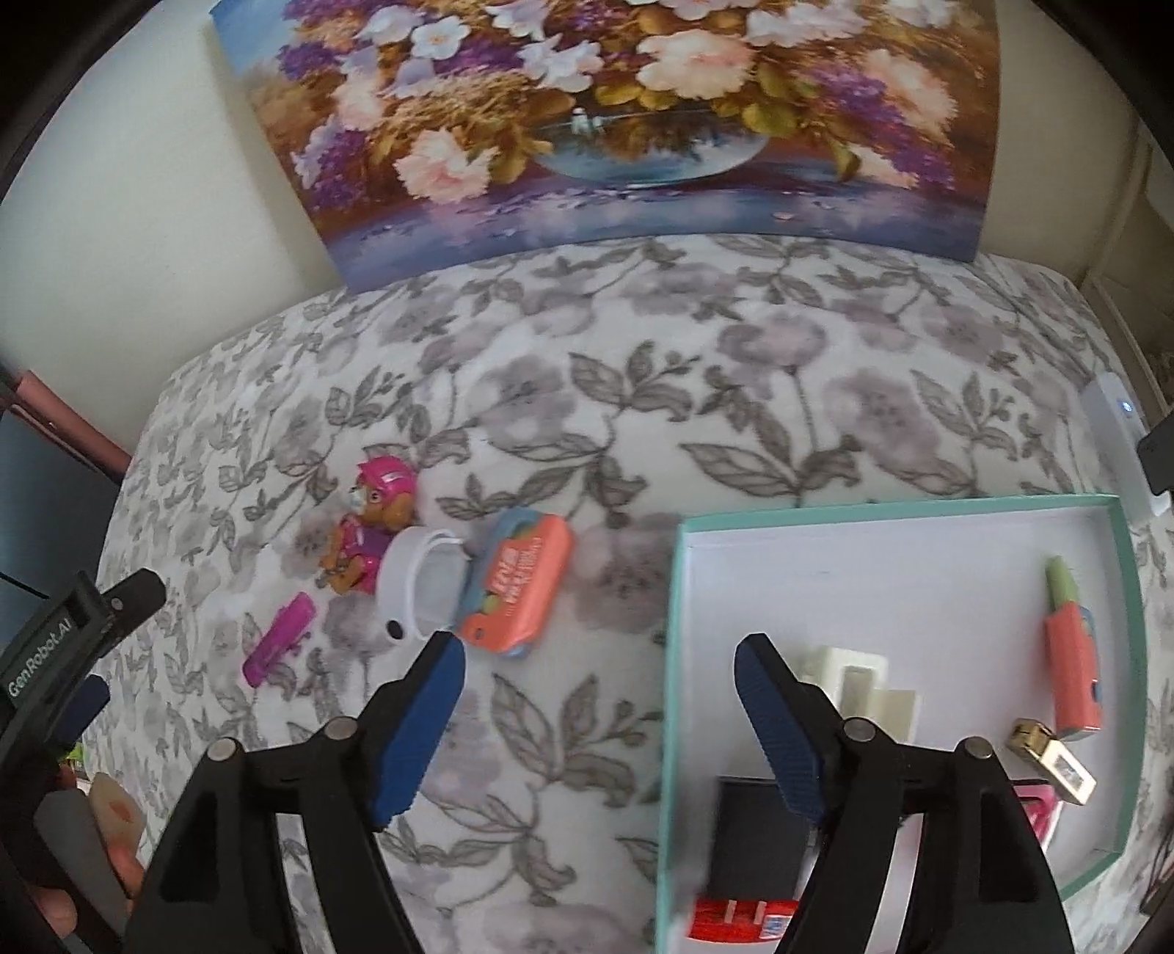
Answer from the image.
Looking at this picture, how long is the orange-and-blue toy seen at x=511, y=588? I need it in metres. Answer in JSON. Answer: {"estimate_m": 0.068}
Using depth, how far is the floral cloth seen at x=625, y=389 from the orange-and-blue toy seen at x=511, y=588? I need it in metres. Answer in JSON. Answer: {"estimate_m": 0.130}
